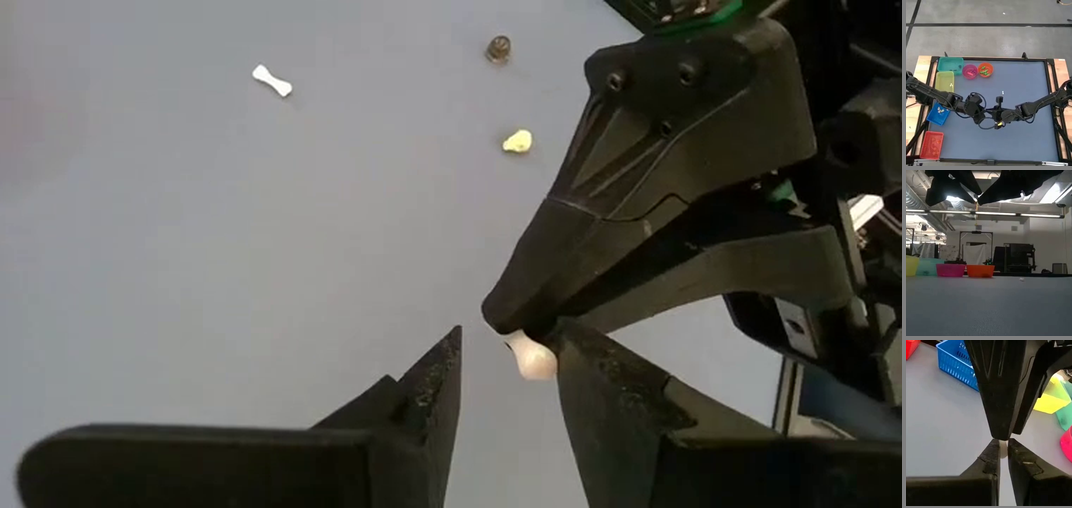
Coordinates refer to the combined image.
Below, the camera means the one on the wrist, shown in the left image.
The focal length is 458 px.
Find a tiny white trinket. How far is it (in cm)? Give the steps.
Position in the image: (532, 357)
Edge pixels: (520, 330), (544, 379)
Size in the image = sqrt((544 - 520)^2 + (379 - 330)^2) = 55 px
Real size: about 1.3 cm
Distance = focal length * real size / size in the image = 458 * 1.3 / 55 = 10.8 cm
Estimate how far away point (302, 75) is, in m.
0.305
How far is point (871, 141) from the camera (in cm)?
9.4
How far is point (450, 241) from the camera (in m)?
0.301
